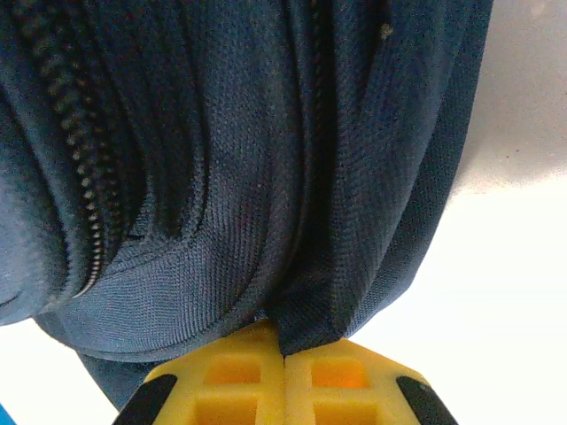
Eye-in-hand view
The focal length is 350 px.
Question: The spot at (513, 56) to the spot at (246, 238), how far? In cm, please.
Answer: 7.7 cm

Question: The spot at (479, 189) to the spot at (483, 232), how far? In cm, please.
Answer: 1.5 cm

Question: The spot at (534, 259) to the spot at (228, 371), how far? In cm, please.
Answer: 9.2 cm

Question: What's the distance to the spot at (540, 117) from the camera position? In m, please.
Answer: 0.085 m

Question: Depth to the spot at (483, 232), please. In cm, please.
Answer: 10.6 cm

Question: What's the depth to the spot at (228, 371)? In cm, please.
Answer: 7.1 cm

